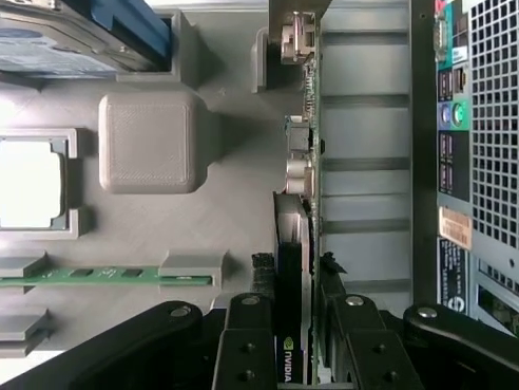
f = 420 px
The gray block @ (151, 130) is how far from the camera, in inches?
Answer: 4.5
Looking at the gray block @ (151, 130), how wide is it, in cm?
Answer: 3.0
